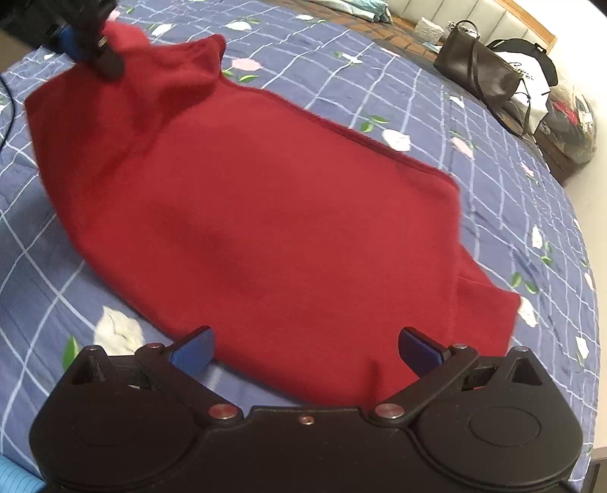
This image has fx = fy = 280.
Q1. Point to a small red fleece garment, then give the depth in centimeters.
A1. 265,212, 22.2 cm

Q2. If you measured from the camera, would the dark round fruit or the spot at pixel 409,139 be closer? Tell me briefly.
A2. No dark round fruit in view, so I can't say.

